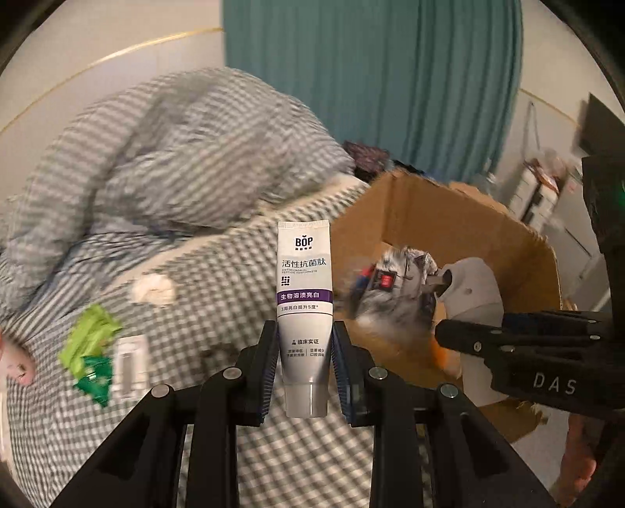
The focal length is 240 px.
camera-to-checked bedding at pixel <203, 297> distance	36 cm.
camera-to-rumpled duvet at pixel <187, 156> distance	33 cm.
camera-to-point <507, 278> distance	29 cm.
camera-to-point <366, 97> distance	148 cm.
